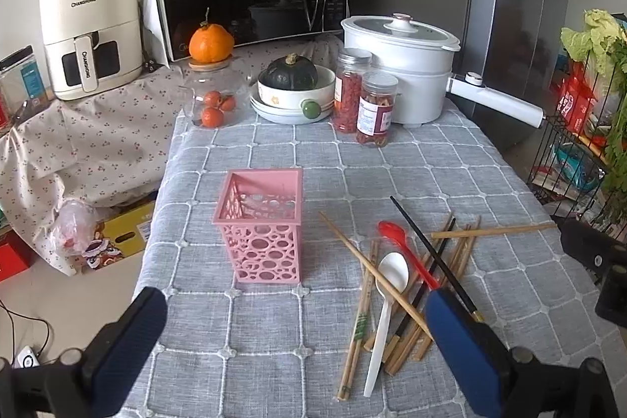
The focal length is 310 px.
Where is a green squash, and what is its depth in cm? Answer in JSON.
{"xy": [292, 72], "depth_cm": 52.0}
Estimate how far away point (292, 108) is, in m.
0.52
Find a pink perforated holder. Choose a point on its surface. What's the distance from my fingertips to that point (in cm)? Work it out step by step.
Where the fingertips would meet: pixel (294, 284), depth ≈ 13.1 cm
Pink perforated holder: pixel (259, 210), depth ≈ 34.0 cm
Ahead = object depth − fingertip depth = 34.0 − 13.1 = 20.9 cm
Right of the fingertips ≈ -3.9 cm
Down from the fingertips ≈ -2.7 cm
Total distance = √(ahead² + right² + down²) = √(20.9² + (-3.9)² + (-2.7)²) = 21.4 cm
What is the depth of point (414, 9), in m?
0.67
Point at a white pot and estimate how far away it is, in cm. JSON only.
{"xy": [415, 51], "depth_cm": 43.9}
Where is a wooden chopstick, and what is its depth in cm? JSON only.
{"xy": [368, 264], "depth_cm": 31.8}
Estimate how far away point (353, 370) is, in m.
0.25
